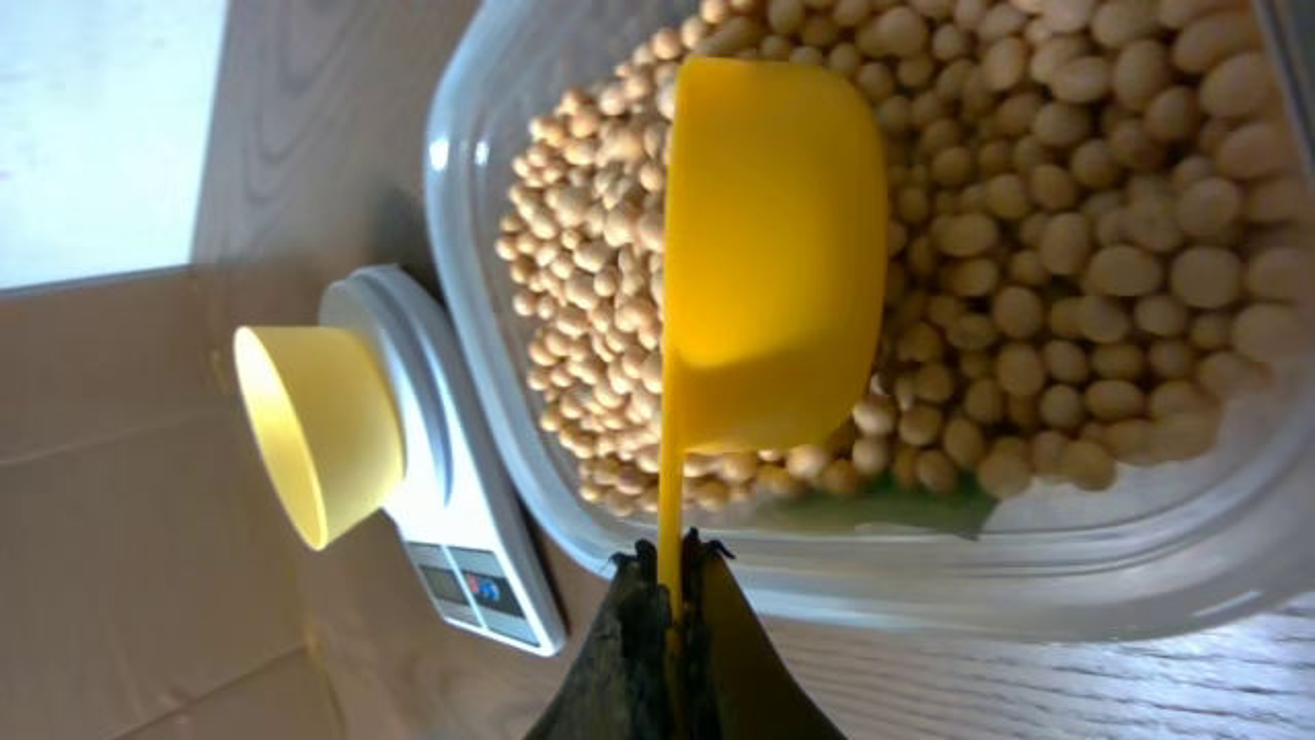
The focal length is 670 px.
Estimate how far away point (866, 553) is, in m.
0.10
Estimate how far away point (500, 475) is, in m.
0.33
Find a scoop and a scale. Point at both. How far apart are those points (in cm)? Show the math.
Scoop: pixel (773, 280), depth: about 9.1 cm
Scale: pixel (455, 510), depth: about 34.5 cm
Gap across the image: about 14.6 cm
Depth gap = 34.5 - 9.1 = 25.4 cm
Total distance = sqrt(gap across the image^2 + depth gap^2) = sqrt(14.6^2 + 25.4^2) = 29.3 cm
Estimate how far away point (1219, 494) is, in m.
0.07
